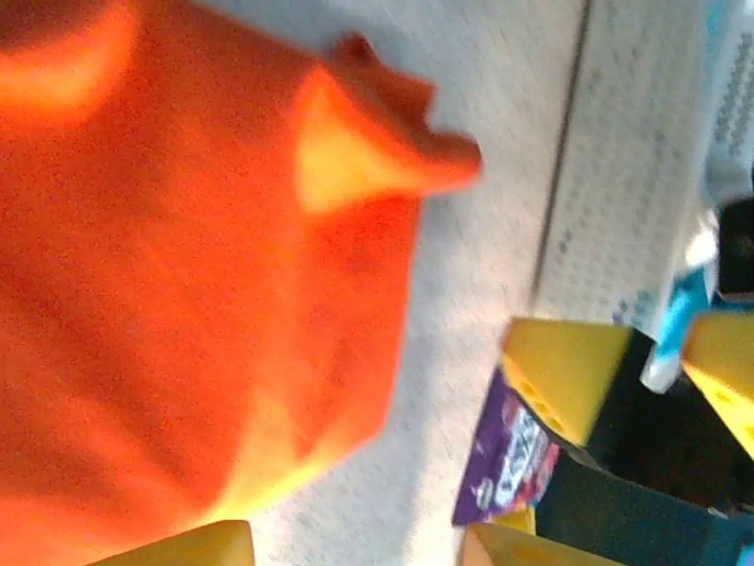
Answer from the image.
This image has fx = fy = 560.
| fingertips to the orange cloth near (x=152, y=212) (metres) | 0.104 |
| the purple snack bag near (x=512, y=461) camera depth (metres) | 0.472 |
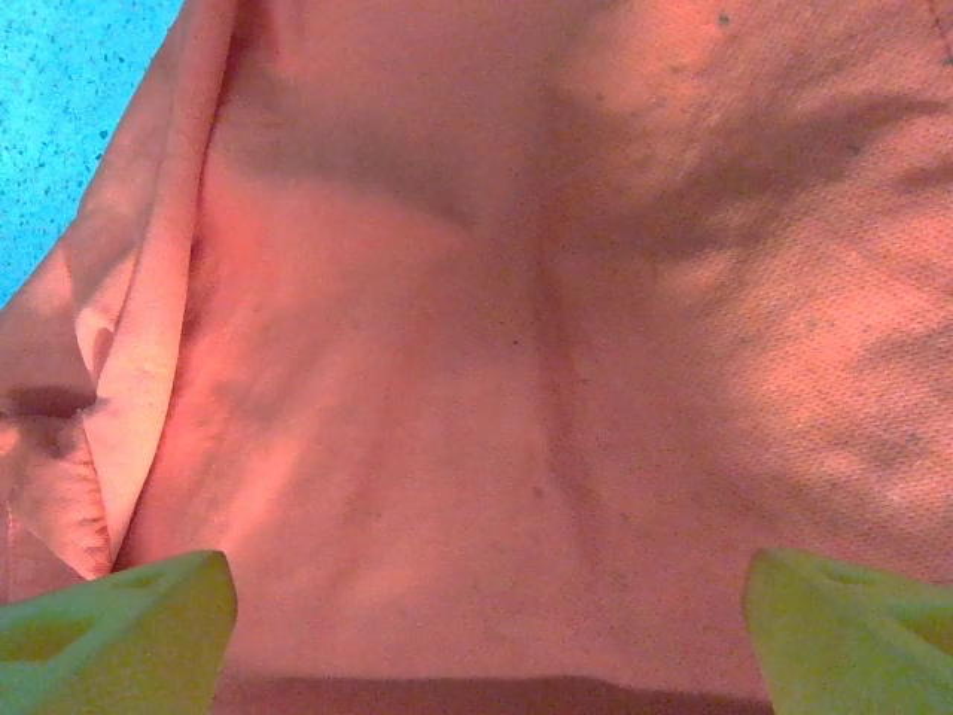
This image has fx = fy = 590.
| fingertips to the cloth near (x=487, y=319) (metres) | 0.093 |
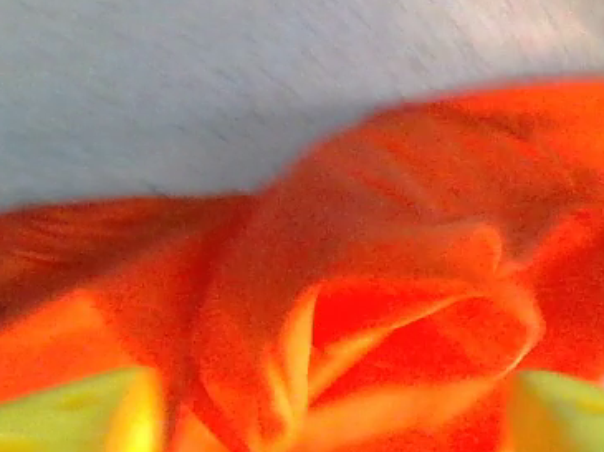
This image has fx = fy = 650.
| fingertips to the orange cloth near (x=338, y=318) (metres) | 0.196 |
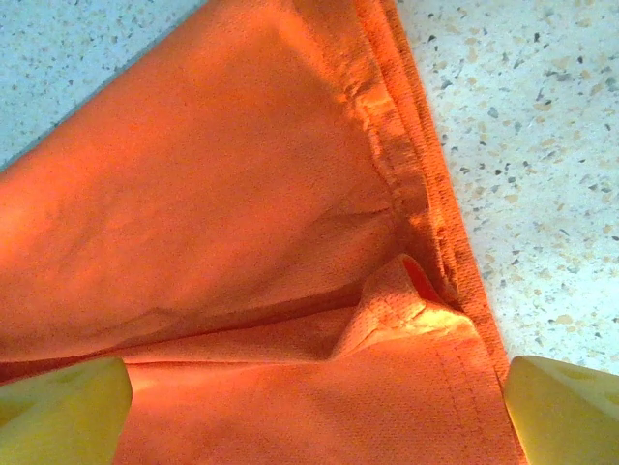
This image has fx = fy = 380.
| fingertips to the orange cloth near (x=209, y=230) (metres) | 0.104 |
